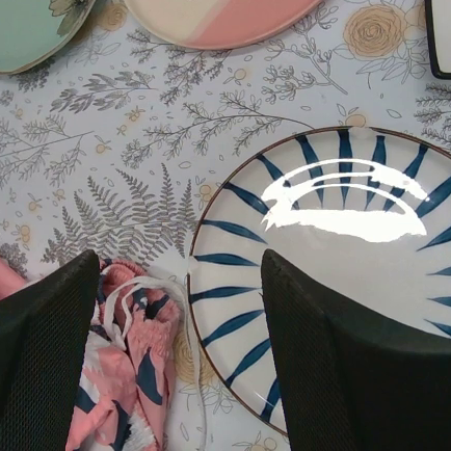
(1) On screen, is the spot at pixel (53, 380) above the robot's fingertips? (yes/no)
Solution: no
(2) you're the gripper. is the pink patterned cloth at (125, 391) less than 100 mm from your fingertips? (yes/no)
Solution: no
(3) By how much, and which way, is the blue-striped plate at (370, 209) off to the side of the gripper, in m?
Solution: 0.122 m right
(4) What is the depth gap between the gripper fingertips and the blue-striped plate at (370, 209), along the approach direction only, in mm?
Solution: 86 mm
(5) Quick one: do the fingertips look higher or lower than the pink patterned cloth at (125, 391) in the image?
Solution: higher
